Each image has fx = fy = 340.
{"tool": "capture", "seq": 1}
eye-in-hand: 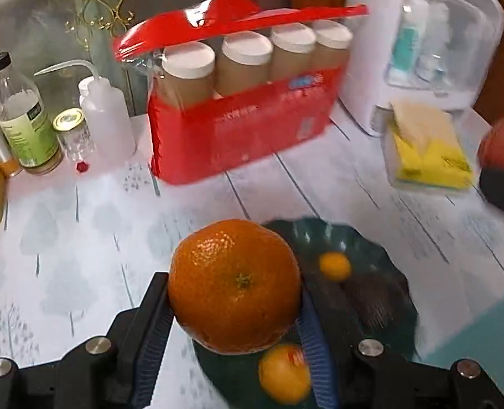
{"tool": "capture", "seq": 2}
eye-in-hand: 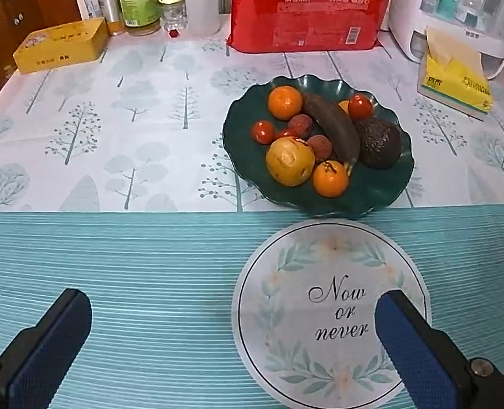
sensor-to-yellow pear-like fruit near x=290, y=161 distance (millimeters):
349
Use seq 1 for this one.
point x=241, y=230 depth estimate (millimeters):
108
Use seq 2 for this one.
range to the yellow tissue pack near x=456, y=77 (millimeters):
465
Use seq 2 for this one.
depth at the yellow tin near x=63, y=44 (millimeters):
504
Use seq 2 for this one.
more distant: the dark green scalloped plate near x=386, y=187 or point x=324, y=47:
point x=324, y=47
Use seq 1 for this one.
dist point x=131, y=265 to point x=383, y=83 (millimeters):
420
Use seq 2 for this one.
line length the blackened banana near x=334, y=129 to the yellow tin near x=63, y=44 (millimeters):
501
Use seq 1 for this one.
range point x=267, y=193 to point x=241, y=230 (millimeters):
352
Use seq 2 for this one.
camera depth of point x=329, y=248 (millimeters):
348
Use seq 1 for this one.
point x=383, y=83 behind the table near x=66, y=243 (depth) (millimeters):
61
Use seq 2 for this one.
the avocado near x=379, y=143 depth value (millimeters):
370
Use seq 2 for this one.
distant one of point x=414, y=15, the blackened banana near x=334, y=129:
point x=414, y=15
